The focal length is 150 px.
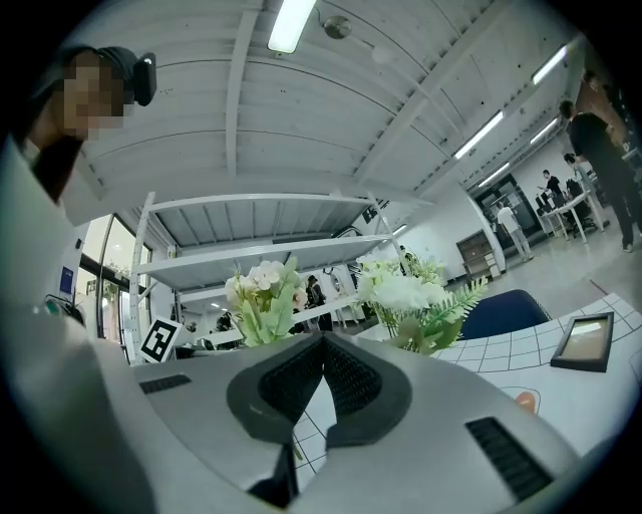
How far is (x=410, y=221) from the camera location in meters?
4.706

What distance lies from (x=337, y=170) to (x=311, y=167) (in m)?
0.462

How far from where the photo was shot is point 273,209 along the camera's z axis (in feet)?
3.934

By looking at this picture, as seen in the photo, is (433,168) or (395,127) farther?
(433,168)

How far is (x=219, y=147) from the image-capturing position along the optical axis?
1300 millimetres

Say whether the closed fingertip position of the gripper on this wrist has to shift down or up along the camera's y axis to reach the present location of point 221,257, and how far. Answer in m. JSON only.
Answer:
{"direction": "up", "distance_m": 0.056}

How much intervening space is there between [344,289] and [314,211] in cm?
316.9

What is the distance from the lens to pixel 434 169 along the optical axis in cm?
273.5

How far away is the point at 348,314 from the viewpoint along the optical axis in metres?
3.921

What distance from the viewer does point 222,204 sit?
0.939m

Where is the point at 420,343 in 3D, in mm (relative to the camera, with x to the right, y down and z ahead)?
(116, 102, 148)

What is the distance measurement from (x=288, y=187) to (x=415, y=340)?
2.409 m

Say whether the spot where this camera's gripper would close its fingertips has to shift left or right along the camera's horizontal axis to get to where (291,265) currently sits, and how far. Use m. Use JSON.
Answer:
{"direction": "left", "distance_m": 0.048}

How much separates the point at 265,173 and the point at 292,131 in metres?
0.701

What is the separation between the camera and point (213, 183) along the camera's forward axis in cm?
156.4

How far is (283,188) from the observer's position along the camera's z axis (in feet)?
7.020

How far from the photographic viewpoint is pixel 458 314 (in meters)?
0.134

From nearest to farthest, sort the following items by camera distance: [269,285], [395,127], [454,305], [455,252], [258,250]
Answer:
[454,305] → [269,285] → [258,250] → [395,127] → [455,252]

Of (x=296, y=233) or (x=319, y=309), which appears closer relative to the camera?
(x=319, y=309)

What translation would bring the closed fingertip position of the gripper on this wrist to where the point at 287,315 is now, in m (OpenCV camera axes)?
(-0.046, 0.032, 0.106)

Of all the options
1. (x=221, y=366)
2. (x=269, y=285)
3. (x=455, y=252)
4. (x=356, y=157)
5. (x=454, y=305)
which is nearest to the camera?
(x=221, y=366)

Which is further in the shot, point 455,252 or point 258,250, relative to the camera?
point 455,252

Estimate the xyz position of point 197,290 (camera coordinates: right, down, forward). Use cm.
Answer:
(-116.6, 30.2, 114.5)

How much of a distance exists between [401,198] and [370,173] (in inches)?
50.26

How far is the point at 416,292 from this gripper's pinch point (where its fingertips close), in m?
0.125

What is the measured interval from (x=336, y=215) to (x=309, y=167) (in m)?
1.083

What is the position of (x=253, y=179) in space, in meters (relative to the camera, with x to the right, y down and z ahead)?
(-0.960, -1.080, 1.830)
